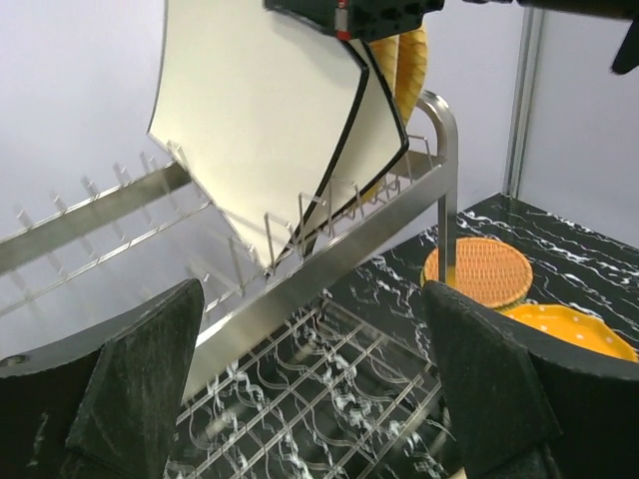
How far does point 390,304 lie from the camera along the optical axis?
0.701 meters

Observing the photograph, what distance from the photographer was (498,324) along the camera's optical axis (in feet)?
0.325

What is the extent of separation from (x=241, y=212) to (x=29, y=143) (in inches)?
11.09

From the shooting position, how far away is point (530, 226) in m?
0.815

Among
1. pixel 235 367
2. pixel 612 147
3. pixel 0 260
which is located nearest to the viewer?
pixel 0 260

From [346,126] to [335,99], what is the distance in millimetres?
18

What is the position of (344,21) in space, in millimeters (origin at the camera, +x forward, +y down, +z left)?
(185, -106, -12)

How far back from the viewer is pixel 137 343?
0.304 ft

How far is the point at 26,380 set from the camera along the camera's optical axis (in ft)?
0.190

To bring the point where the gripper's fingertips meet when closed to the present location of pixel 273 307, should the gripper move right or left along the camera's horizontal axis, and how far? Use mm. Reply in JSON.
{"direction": "left", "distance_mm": 27}

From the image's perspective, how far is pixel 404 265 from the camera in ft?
2.563

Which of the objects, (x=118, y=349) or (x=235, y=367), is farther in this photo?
(x=235, y=367)

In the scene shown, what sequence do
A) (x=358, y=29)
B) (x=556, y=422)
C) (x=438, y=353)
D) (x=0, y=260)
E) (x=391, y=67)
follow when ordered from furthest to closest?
(x=0, y=260) → (x=391, y=67) → (x=358, y=29) → (x=438, y=353) → (x=556, y=422)

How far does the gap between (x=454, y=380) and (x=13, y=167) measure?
0.523 metres

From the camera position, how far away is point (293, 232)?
0.311 metres

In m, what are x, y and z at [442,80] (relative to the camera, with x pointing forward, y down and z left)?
(0.703, -0.296, -0.221)

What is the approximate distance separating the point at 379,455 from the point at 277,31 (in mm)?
484

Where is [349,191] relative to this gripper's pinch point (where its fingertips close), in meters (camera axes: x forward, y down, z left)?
(0.122, -0.055, -0.022)

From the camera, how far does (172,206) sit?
53.9cm

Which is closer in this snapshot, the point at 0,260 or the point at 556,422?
the point at 556,422

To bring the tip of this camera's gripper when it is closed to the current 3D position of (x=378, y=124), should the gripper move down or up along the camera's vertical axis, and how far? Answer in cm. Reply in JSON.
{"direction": "up", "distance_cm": 9.4}

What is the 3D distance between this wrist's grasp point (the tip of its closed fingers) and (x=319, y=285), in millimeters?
108

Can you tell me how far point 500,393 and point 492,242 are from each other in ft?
2.326

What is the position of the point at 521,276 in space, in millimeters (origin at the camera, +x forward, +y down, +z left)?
(654, 57, -339)

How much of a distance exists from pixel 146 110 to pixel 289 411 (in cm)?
45.2

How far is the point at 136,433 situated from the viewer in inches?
3.63
